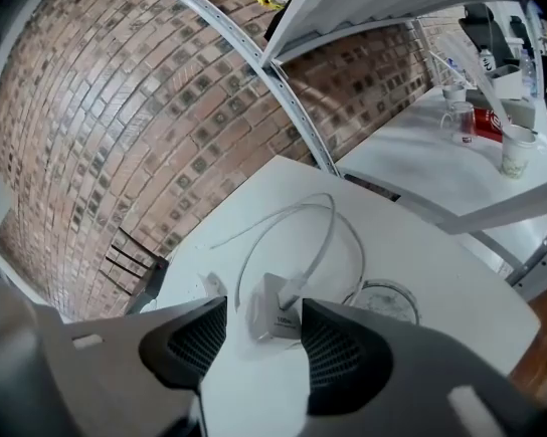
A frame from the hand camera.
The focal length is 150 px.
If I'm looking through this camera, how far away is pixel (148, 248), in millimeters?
532 mm
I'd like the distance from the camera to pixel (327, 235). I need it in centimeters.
15.6 cm
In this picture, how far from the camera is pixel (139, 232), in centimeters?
49.1 cm
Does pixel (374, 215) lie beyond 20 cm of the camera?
No
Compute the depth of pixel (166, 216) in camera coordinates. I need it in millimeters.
497 mm
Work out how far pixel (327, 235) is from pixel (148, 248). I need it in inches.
28.1 in
